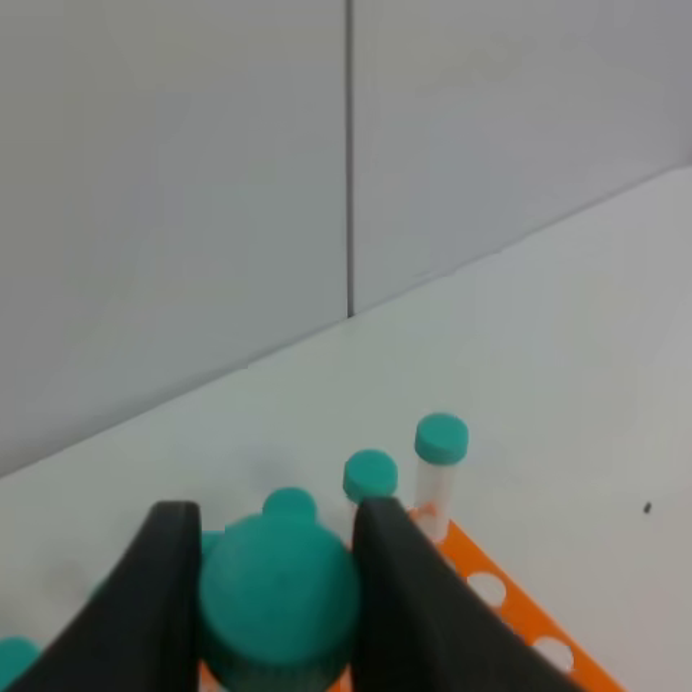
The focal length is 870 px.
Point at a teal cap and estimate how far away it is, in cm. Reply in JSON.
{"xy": [278, 577], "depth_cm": 10.9}
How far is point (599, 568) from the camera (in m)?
0.44
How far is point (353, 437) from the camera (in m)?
0.54
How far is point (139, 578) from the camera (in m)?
0.10
